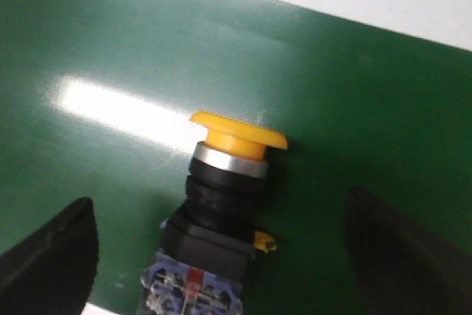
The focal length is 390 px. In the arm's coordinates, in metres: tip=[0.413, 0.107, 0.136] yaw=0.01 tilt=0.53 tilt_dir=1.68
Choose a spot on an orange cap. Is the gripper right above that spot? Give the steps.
Orange cap: at (239, 134)
Going straight down, the gripper lands at: (229, 216)
Error right in the picture ≈ 0.004 m
Error up in the picture ≈ 0.029 m
Picture right, in the arm's axes = (cos(yaw), sin(yaw)) = (cos(0.01), sin(0.01)) = (1.000, 0.010)
Picture up, in the arm's axes = (-sin(yaw), cos(yaw)) = (-0.010, 1.000)
Move = error right × picture right + error up × picture up = 0.004 × (1.000, 0.010) + 0.029 × (-0.010, 1.000) = (0.004, 0.029) m
Goal = tip + move = (0.413, 0.107) + (0.004, 0.029) = (0.417, 0.136) m
Distance to move = √(0.004² + 0.029²) = 0.029 m
Lined up (within 0.02 m)? 0.029 ≥ 0.02, so no
